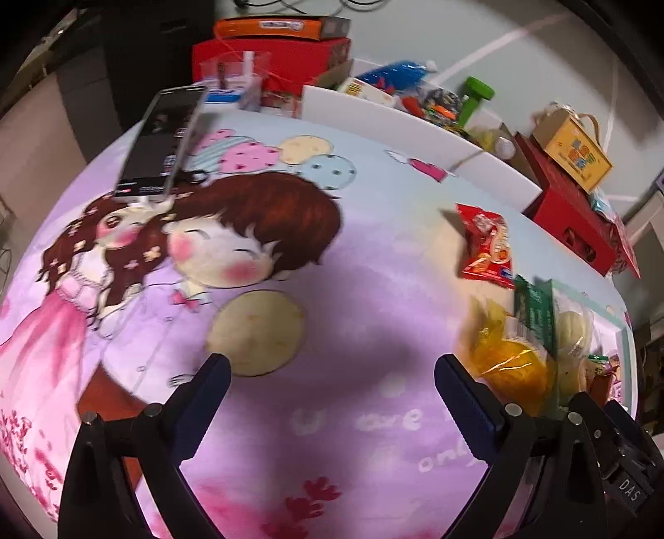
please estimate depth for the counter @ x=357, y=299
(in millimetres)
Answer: 191 millimetres.
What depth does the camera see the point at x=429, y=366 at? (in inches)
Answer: 7.0 inches.
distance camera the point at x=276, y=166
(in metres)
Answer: 0.244 metres.
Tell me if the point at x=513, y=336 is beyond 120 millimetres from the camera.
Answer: Yes.
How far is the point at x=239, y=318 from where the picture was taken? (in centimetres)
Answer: 16.6 centimetres.
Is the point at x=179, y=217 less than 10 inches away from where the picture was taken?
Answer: Yes.
